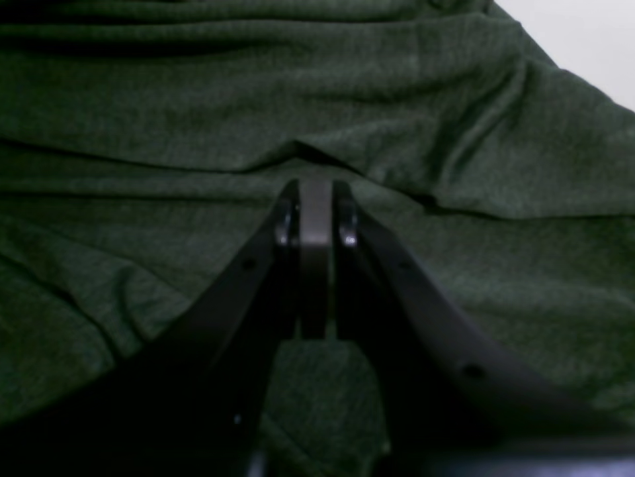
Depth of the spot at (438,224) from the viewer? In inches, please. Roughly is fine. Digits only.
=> 6
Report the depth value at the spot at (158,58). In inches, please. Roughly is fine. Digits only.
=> 7
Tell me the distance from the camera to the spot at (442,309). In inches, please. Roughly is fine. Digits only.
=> 3
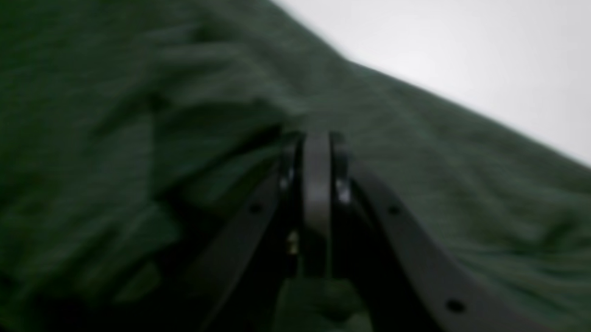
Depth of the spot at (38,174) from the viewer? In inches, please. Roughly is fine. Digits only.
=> 5
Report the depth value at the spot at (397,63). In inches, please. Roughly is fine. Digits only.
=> 5
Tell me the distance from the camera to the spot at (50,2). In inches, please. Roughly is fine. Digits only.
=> 5
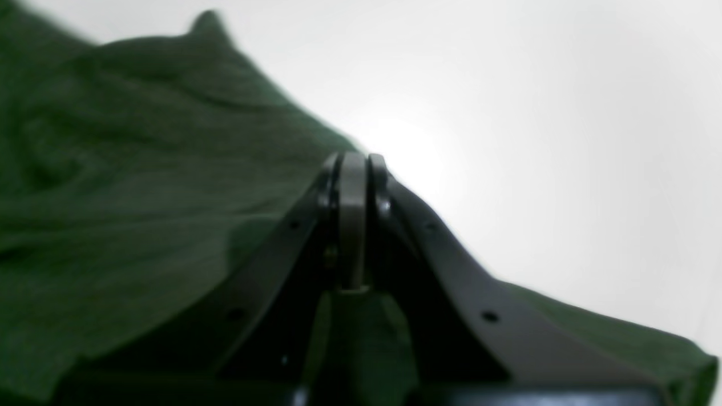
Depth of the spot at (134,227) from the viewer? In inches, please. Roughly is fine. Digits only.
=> 5
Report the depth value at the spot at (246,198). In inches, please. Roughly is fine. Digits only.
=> 5
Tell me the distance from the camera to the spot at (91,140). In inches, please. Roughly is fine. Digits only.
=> 5
